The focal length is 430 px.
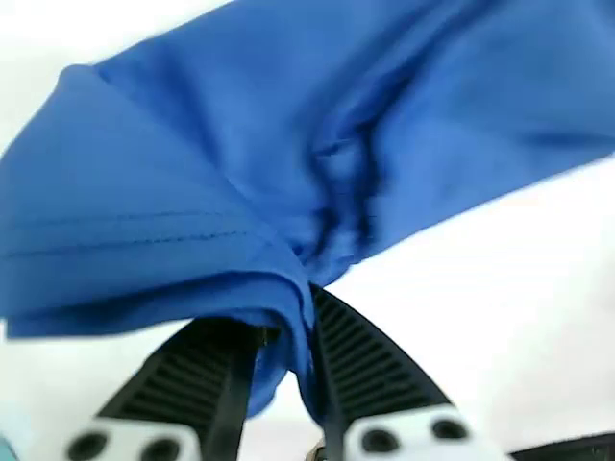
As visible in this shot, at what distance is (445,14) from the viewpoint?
6.52 inches

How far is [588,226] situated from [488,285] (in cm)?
5.5

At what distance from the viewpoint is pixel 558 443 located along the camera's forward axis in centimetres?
27.4

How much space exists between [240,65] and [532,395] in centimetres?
24.4

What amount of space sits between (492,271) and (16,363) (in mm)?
270

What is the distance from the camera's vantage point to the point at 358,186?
0.621 ft

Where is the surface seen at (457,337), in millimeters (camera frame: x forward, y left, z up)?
(241, -84, -59)

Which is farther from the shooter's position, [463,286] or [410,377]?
[463,286]

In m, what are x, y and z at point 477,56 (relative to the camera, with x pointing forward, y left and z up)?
(0.173, -0.067, 0.069)

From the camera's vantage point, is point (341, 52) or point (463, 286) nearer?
point (341, 52)

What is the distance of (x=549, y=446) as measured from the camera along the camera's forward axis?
274 millimetres

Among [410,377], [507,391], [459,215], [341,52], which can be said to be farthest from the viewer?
[507,391]

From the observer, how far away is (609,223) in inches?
8.34

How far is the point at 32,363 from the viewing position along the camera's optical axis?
250 millimetres

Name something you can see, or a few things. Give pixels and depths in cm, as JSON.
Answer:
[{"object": "blue shirt", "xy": [288, 143], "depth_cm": 18.2}]

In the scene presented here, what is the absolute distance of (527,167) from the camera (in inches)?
7.44

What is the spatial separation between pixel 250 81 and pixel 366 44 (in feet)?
0.16

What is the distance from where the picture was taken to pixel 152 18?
0.17 meters
